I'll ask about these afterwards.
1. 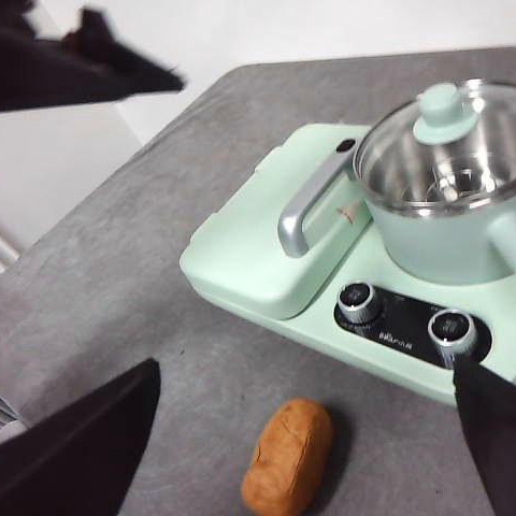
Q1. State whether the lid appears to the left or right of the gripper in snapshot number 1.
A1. Right.

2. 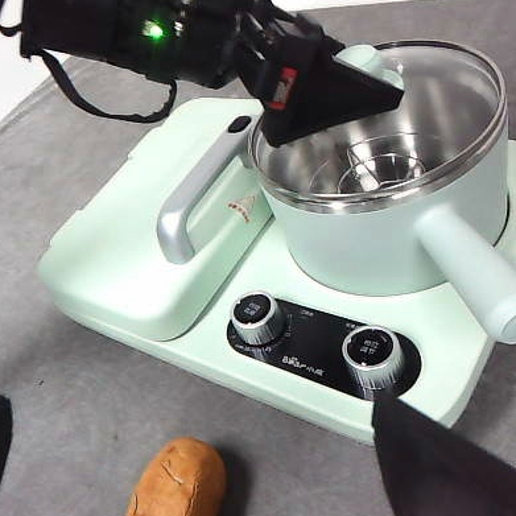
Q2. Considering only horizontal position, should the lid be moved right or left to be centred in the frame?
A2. Left.

